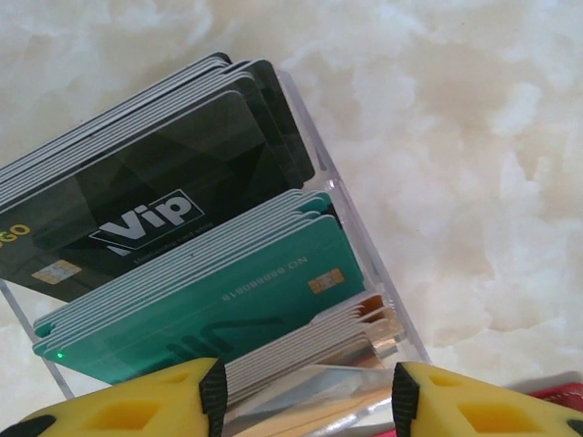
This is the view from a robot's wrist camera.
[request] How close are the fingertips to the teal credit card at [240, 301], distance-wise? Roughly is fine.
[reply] It's 1 inch.
